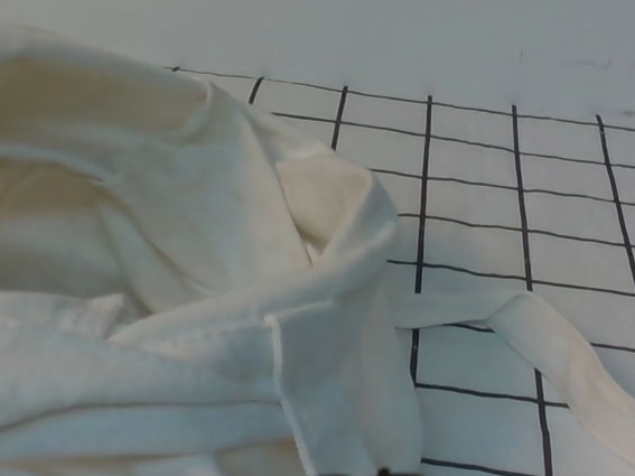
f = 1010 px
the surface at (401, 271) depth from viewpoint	45.6 centimetres
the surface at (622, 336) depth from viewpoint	43.3 centimetres
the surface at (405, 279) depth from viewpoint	45.1 centimetres
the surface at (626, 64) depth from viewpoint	58.8 centimetres
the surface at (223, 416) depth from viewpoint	26.9 centimetres
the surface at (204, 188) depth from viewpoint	41.1 centimetres
